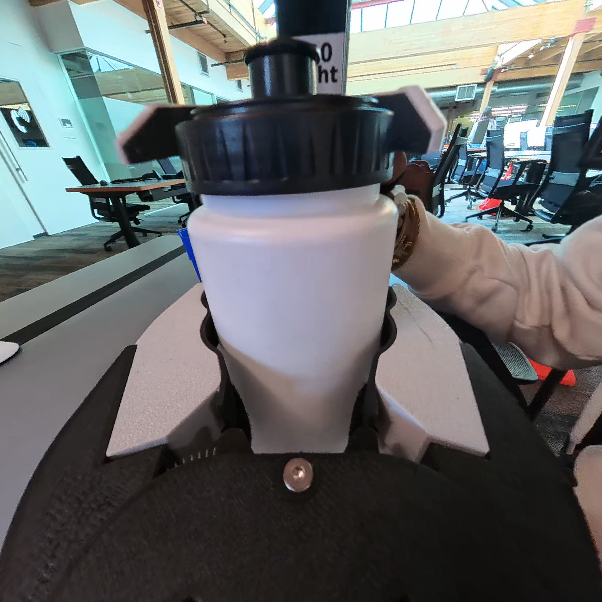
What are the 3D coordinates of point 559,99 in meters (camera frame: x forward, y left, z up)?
(4.735, -4.853, 3.777)

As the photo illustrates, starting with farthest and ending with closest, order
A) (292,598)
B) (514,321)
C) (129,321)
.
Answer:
(129,321) > (514,321) > (292,598)

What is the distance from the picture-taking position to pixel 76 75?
401.3 centimetres

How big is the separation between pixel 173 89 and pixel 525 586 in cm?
518.9

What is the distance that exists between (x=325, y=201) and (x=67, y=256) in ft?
13.279

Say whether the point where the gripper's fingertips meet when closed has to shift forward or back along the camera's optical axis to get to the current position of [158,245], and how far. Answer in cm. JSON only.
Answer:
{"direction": "forward", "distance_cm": 57.6}

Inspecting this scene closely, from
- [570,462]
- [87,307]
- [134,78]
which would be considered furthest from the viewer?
[134,78]

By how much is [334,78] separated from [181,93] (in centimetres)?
507.2

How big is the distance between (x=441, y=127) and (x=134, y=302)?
1.587 ft

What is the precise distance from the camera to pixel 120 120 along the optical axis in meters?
4.370

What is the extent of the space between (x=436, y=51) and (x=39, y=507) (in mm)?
7506

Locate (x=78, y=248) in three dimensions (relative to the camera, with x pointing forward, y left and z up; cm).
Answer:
(322.2, 283.8, 67.0)

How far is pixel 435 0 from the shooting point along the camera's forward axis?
15.142 ft

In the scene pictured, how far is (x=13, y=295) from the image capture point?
213.1 cm

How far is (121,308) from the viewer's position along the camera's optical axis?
0.414 m

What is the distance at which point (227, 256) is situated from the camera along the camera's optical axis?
0.217ft

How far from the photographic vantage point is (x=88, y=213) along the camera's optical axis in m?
4.458

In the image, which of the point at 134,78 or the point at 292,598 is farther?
the point at 134,78

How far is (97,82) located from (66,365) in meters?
5.923

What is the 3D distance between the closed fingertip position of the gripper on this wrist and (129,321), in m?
0.346

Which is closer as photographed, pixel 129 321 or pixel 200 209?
pixel 200 209

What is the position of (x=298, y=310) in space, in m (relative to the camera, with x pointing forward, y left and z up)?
(0.071, 0.001, -0.003)

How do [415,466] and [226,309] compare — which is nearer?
[415,466]

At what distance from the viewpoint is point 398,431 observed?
6.6 cm

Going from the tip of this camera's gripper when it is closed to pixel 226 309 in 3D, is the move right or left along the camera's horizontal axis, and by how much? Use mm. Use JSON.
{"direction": "left", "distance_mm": 22}

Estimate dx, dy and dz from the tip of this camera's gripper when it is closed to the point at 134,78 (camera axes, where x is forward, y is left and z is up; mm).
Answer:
(4363, 2973, 3965)

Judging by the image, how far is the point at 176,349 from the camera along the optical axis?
0.276ft
